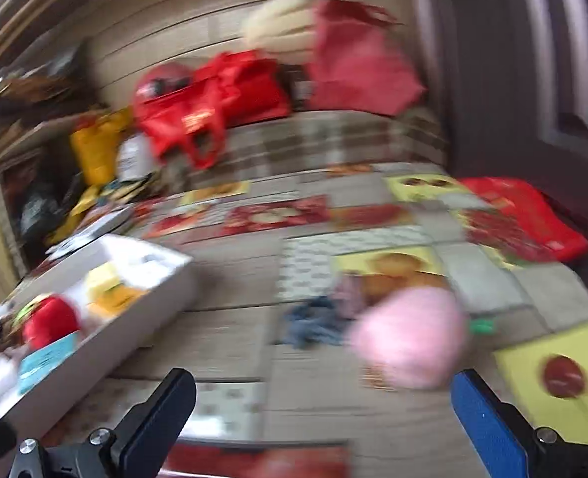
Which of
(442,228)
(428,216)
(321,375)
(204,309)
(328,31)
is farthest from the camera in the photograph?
(328,31)

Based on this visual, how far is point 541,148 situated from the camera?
1.675 feet

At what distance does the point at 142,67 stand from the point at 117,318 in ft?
3.844

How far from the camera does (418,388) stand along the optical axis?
155 millimetres

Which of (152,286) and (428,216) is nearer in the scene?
(152,286)

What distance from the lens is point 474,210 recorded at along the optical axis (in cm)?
36.1

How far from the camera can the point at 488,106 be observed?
0.598 metres

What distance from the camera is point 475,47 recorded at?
1.775 ft

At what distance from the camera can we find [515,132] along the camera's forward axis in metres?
0.602

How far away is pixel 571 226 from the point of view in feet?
1.406

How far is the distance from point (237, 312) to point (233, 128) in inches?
23.58

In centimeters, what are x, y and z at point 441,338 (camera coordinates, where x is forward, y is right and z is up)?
(14.5, 7.9, -5.3)

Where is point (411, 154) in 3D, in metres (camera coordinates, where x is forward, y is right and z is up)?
(0.666, 0.271, 0.207)

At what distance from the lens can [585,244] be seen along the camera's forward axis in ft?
1.223

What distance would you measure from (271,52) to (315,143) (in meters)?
0.316

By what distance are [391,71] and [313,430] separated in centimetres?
70.3

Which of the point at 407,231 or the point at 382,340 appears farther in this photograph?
the point at 407,231

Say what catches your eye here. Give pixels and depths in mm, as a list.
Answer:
- soft pink ball (409, 338): 151 mm
- tabletop (406, 447): 122 mm
